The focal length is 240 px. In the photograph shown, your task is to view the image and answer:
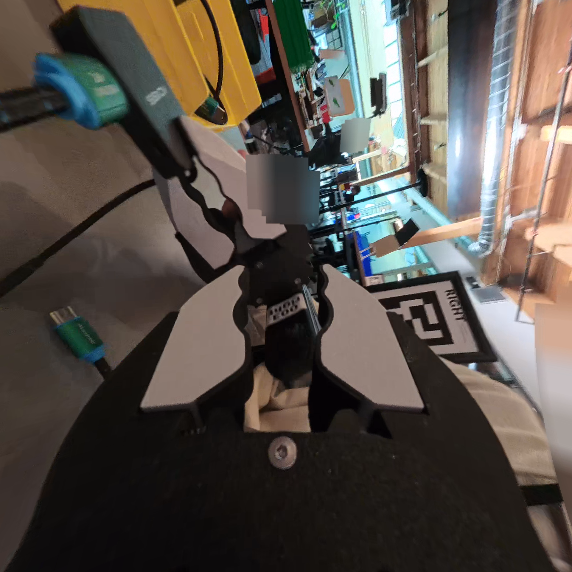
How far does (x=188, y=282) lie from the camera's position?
29.3 cm

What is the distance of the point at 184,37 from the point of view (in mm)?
197

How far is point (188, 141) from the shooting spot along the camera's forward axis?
133 millimetres

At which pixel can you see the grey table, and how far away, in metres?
(102, 263), 0.200 metres

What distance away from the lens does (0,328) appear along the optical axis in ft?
0.453

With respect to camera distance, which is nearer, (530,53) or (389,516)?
(389,516)

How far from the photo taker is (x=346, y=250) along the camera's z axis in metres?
2.755

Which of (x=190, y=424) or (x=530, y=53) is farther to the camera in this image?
(x=530, y=53)

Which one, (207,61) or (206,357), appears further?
(207,61)

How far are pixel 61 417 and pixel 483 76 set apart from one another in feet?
15.784

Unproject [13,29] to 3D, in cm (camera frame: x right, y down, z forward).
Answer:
(-19.5, -18.4, 17.2)

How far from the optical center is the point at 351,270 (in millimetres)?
2361

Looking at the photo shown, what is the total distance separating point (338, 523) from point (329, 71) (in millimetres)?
5198

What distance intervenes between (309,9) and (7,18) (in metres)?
5.864

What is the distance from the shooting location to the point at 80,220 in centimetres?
19.0

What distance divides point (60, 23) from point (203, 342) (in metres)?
0.121

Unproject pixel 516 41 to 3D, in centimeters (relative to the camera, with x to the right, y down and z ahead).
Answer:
(230.4, -244.7, 240.2)

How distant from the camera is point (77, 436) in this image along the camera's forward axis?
0.055m
